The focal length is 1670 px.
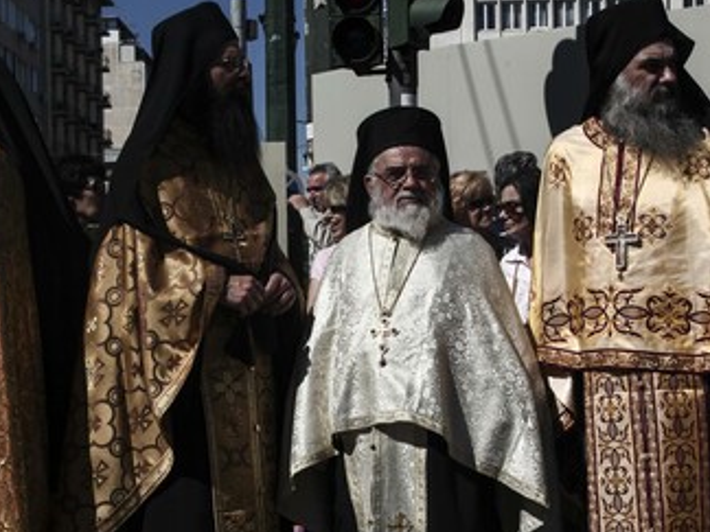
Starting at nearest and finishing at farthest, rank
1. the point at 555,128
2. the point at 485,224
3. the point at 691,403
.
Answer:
the point at 691,403 → the point at 485,224 → the point at 555,128

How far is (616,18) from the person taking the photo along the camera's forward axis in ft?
18.0

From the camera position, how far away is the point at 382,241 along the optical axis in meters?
5.52

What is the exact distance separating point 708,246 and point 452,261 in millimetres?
810

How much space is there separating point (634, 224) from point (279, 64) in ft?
27.0

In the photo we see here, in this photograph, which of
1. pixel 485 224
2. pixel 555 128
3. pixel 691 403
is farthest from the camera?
pixel 555 128

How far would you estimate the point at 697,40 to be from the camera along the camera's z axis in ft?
36.8

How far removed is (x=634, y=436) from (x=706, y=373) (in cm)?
30

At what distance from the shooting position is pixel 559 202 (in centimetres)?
547

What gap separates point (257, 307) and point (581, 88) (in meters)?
6.20

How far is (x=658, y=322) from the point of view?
530 centimetres

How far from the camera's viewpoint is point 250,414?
5.63 meters

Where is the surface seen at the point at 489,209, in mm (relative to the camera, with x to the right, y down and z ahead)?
(629, -266, 7849)

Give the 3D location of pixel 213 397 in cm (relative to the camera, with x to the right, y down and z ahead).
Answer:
(-47, 44, 559)

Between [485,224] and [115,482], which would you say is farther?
[485,224]

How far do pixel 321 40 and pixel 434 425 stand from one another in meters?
7.51

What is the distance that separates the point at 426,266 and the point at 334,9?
5125 millimetres

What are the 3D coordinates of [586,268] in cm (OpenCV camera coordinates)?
(74, 1, 540)

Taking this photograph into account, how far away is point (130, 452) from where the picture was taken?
5476 millimetres

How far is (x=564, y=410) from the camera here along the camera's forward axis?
5.46 metres

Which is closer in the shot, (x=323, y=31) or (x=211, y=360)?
(x=211, y=360)

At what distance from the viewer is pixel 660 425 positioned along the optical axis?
5271mm
